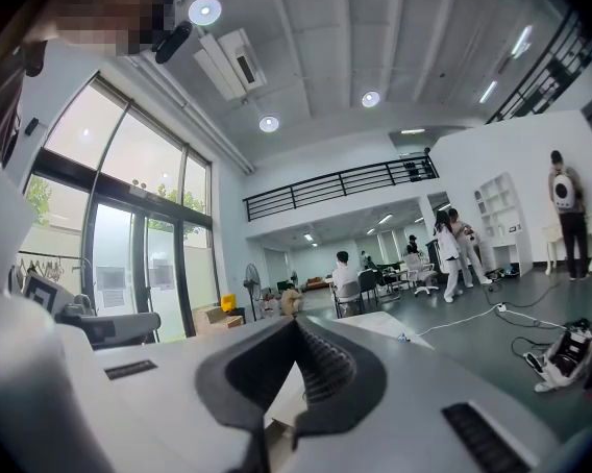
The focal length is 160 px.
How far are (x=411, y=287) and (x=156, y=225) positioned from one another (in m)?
5.812

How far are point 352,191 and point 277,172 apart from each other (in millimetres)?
2449

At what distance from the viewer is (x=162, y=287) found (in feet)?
6.647

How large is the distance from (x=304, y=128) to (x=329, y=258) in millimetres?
5794

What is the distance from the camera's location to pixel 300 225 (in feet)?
14.379

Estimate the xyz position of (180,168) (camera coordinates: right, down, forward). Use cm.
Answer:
(-255.0, -152.1, 291.0)

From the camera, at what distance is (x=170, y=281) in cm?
221.3

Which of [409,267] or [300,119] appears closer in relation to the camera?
[409,267]

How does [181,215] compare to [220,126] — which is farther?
[220,126]

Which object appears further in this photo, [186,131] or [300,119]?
[300,119]

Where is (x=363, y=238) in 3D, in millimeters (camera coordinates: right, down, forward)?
(3339, 69, 7461)

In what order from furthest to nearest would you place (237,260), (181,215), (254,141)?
(254,141)
(237,260)
(181,215)

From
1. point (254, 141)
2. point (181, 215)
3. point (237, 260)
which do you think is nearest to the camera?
point (181, 215)

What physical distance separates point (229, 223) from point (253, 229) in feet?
2.693

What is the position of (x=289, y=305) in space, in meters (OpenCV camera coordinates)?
(-0.171, 1.700, 3.665)

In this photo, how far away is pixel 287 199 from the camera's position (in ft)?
15.414

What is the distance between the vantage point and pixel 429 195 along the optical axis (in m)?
3.629

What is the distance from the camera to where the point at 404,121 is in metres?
4.004

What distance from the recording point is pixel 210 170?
386.1cm

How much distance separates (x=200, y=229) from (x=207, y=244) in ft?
1.242

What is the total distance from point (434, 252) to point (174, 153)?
249.68 inches

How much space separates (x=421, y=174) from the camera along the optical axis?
13.132 feet

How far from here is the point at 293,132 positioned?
16.140 feet
